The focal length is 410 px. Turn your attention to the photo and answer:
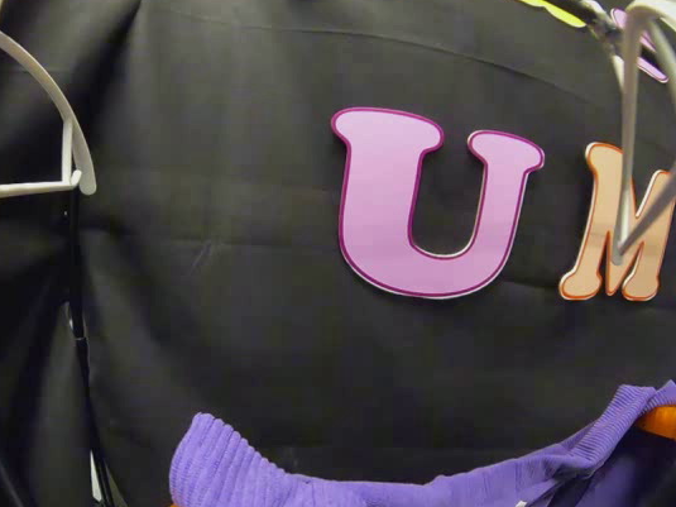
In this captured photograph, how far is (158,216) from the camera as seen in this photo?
46.7cm

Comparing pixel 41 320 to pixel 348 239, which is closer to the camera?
pixel 41 320

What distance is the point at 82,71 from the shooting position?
0.344m

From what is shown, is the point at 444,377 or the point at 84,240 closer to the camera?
the point at 84,240

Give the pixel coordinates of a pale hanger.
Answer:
(666, 120)

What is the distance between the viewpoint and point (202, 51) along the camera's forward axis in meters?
0.452

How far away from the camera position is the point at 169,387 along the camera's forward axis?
514 mm

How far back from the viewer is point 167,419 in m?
0.521

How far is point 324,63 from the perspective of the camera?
49.8cm

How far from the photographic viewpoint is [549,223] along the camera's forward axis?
57.7 centimetres

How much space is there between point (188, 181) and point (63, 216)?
0.165 metres

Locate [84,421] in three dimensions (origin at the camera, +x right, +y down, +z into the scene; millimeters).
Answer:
(-373, 288, 470)

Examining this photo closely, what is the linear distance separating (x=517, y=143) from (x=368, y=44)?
0.260m

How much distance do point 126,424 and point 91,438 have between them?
8.3cm

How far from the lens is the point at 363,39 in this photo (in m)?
0.499

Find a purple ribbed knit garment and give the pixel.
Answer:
[308,503]

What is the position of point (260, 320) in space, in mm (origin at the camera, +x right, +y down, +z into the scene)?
(-104, 104, 537)

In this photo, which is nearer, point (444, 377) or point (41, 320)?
point (41, 320)

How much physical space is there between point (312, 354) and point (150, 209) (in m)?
0.323
